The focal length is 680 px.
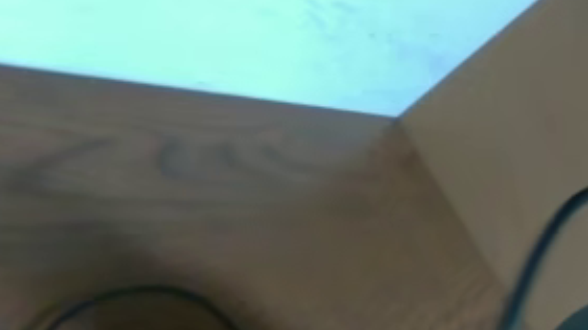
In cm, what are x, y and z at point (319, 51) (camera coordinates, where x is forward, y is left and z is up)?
(75.8, -3.0, 12.7)

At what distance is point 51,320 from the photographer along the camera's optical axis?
0.43 m

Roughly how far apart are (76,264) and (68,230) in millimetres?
26

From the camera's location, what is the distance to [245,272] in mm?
585

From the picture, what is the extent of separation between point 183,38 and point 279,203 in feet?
0.61

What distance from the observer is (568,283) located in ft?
3.03

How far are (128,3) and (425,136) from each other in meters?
0.61

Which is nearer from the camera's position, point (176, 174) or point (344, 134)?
point (176, 174)

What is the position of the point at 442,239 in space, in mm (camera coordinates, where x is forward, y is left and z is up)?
(920, -205, -102)

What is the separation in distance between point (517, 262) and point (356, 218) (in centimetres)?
32.2

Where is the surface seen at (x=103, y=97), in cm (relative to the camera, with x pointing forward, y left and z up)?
(58.8, 15.7, 5.7)

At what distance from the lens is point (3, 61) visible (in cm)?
52.5

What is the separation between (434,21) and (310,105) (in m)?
0.19

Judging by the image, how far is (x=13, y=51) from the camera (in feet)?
1.70

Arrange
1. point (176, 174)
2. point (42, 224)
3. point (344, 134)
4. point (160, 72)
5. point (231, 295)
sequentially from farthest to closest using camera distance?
point (344, 134)
point (160, 72)
point (176, 174)
point (231, 295)
point (42, 224)

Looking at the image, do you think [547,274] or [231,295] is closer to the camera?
[231,295]

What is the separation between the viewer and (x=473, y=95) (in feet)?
3.28

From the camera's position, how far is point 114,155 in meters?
0.55

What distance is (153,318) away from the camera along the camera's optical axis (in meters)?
0.48

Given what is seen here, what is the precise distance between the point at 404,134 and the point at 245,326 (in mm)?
581

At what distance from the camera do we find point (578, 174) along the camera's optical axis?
91.0 centimetres

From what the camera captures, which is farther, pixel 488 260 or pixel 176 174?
pixel 488 260

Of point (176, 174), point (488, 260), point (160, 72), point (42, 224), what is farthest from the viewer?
point (488, 260)
